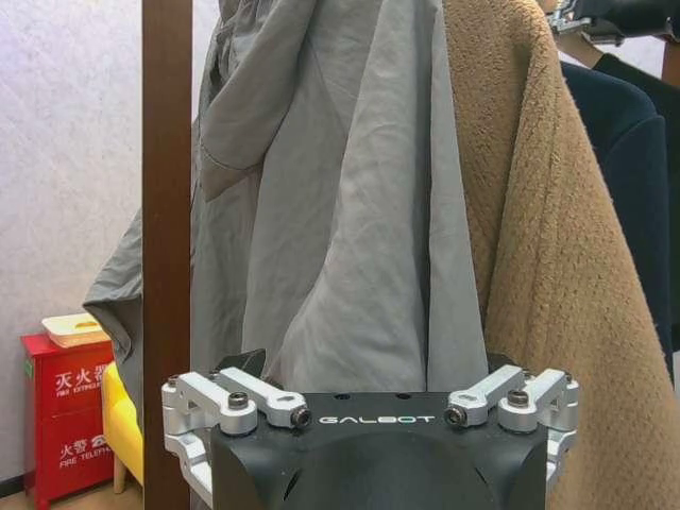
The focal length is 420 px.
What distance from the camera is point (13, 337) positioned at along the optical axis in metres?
1.487

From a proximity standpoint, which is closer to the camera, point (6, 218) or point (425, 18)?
point (425, 18)

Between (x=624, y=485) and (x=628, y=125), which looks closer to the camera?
(x=624, y=485)

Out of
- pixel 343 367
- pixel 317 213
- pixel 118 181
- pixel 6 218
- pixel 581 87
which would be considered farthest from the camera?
pixel 118 181

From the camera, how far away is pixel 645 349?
19.4cm

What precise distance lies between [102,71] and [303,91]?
1.734 meters

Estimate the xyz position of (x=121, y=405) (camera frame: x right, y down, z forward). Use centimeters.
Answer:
(-77.5, 51.0, 145.9)

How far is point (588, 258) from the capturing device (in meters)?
0.197

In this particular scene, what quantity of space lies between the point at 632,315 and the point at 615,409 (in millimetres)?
44

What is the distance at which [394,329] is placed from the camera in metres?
0.153

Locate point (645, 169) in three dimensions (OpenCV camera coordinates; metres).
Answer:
(0.193, -0.058, 0.264)

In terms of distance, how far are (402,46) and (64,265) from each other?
177.9 centimetres

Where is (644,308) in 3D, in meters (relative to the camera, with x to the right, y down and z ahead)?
(0.146, 0.023, 0.200)

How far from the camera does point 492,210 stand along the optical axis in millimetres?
220

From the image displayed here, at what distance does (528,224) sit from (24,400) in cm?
189.1

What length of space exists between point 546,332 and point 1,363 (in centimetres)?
185.8

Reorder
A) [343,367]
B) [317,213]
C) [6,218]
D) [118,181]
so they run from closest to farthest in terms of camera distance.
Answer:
[343,367], [317,213], [6,218], [118,181]

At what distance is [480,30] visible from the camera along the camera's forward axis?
0.753 feet

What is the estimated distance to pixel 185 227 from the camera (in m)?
0.334

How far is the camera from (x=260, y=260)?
279 millimetres

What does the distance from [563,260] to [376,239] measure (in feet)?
0.323

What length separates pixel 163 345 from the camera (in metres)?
0.336
